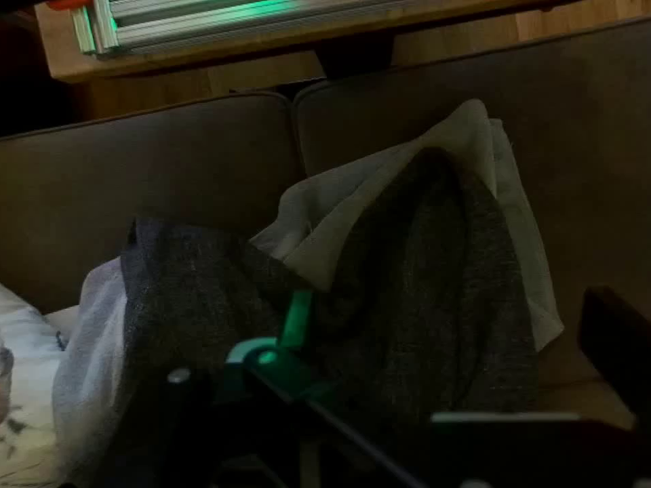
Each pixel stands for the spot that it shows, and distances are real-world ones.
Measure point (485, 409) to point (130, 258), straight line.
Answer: 55.0 centimeters.
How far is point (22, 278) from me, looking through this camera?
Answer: 82.2 centimeters.
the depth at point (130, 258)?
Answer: 74.2 centimeters.
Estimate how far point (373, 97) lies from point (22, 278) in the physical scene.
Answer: 62.8 centimeters.
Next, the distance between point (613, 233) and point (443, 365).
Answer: 37.5 centimeters.
